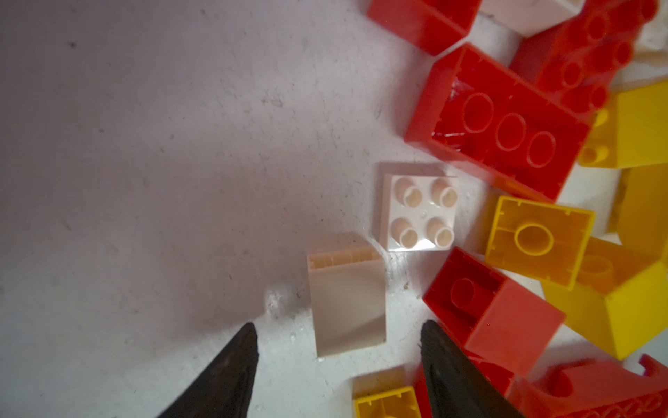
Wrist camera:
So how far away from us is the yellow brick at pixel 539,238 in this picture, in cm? 10.6 centimetres.
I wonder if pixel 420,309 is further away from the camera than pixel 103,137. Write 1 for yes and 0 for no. 1
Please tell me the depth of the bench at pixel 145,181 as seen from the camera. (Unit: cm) 8.9 centimetres.
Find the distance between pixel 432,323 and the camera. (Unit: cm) 9.1 centimetres.
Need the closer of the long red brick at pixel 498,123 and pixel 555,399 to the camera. The long red brick at pixel 498,123.
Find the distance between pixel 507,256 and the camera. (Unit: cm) 11.2 centimetres.
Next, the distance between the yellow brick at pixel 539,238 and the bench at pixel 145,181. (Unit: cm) 16.7 centimetres.
